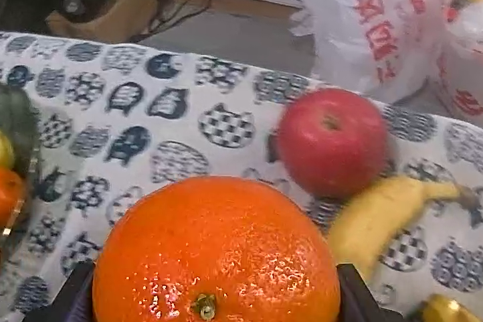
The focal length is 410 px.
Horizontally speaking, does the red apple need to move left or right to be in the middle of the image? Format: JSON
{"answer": "left"}
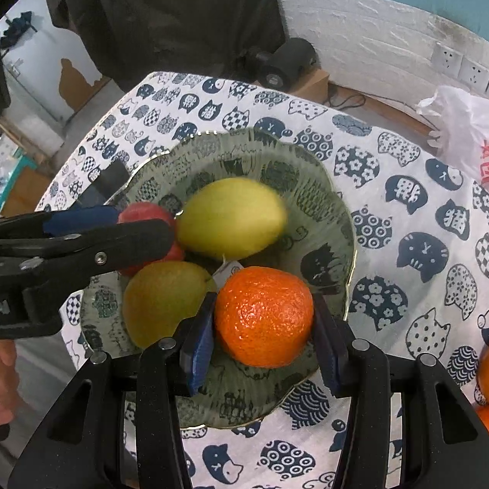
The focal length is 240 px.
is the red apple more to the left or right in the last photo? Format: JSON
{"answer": "left"}
